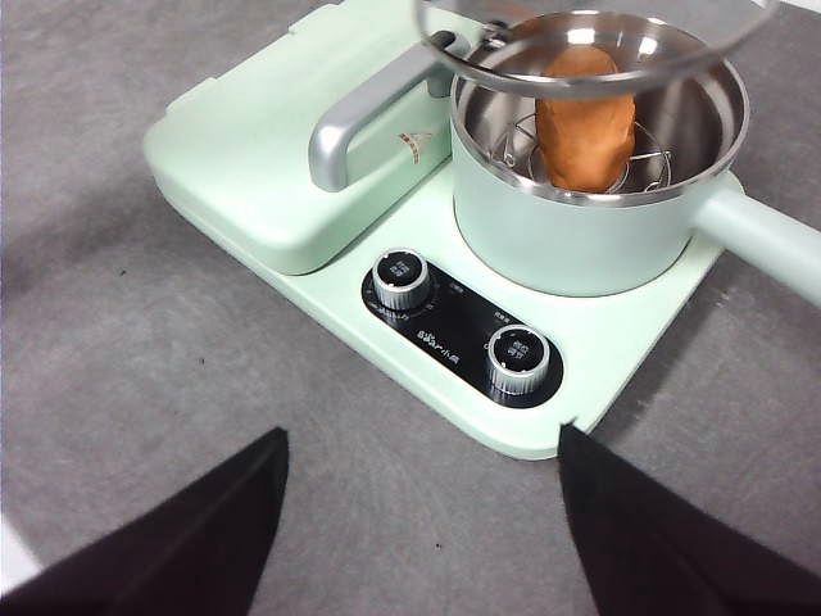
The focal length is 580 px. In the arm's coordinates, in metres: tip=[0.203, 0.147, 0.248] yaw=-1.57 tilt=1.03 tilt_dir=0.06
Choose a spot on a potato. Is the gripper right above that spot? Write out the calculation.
Potato: pixel (586, 117)
Where the gripper would land: below the image
Offset right in the image ≈ 0.080 m
Offset up in the image ≈ 0.219 m
Image right, in the arm's axes = (cos(yaw), sin(yaw)) = (cos(-1.57), sin(-1.57)) = (0.001, -1.000)
Image up, in the arm's axes = (-sin(yaw), cos(yaw)) = (1.000, 0.001)
Move = offset right × image right + offset up × image up = 0.080 × (0.001, -1.000) + 0.219 × (1.000, 0.001) = (0.219, -0.080) m
New position = tip + move = (0.203, 0.147) + (0.219, -0.080) = (0.422, 0.067) m
Length of the move = √(0.219² + (-0.080)²) = 0.233 m
Lined up (within 0.02 m)? 0.233 ≥ 0.02, so no
